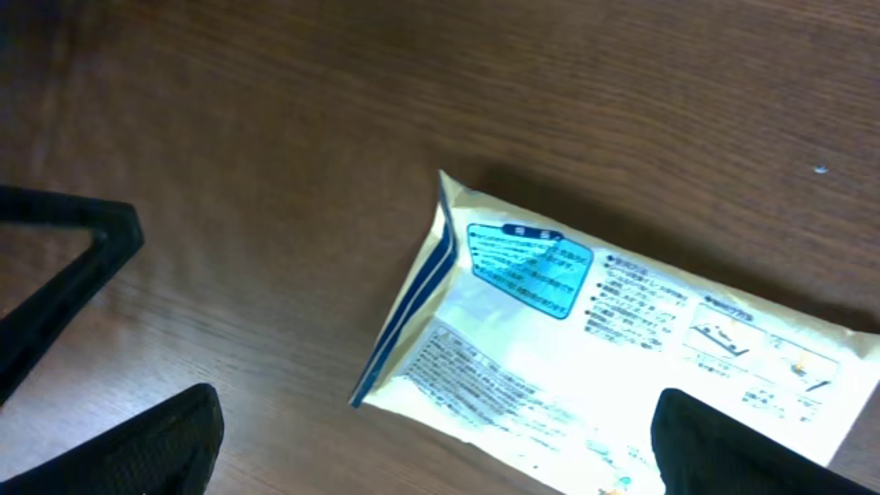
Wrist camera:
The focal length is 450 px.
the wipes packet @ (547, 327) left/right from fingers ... 5.0 cm right
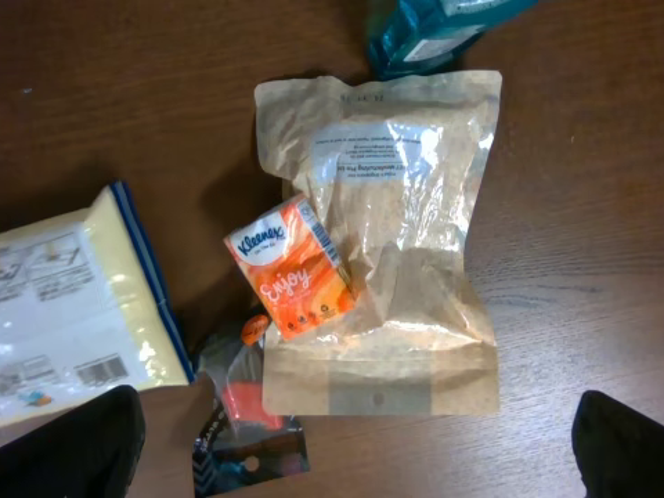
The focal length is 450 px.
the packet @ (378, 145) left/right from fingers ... 1.1 cm right
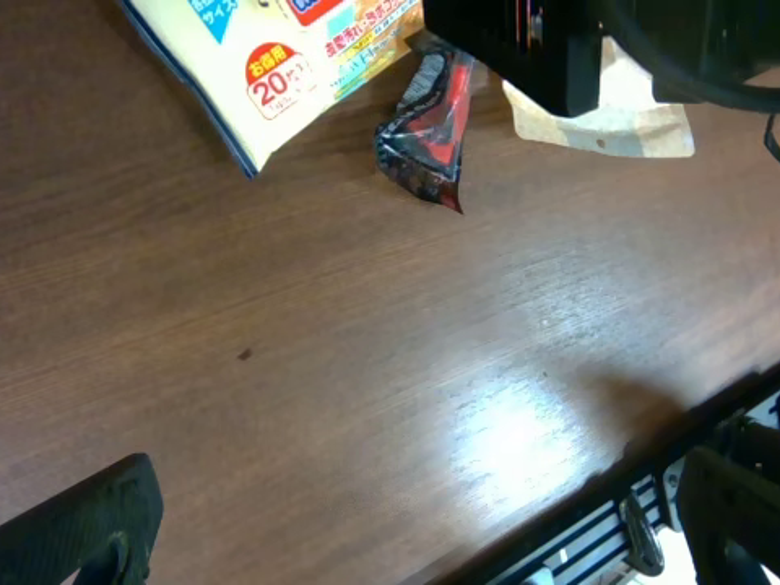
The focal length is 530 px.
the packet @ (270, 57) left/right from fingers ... 8.3 cm left
